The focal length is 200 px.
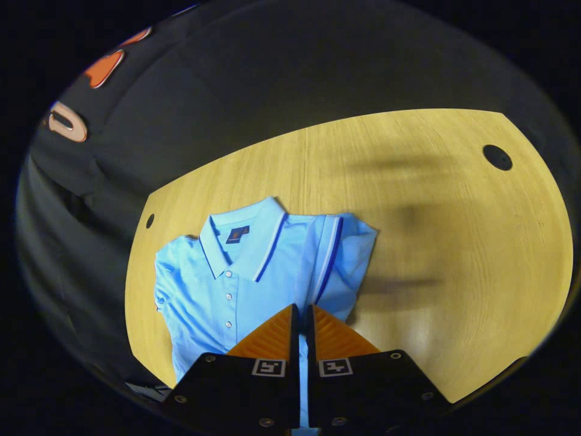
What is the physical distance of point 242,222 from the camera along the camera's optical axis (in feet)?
0.907

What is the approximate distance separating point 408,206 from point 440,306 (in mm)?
125

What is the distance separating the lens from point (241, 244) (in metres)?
0.258

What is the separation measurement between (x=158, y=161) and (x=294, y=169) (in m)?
0.363

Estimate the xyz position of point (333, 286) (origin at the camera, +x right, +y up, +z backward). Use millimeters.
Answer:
(38, -71, -163)

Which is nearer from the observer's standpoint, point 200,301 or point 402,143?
point 402,143

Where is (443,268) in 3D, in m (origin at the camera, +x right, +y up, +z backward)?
(0.148, -0.055, -0.139)

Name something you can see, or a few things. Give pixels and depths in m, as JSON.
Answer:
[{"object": "light blue polo shirt", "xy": [225, 278], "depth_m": 0.248}, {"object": "wooden table", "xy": [455, 242], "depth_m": 0.142}]

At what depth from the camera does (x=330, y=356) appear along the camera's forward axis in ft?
0.225

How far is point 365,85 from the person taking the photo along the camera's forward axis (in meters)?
0.202

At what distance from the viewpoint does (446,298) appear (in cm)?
12.3

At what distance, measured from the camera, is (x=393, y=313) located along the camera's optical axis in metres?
0.145

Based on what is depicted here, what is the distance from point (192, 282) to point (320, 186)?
0.865ft

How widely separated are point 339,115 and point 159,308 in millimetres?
536

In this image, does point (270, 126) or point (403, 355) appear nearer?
point (403, 355)

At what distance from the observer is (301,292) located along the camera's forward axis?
0.523ft

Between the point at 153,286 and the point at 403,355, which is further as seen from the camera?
the point at 153,286

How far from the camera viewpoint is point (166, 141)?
320mm
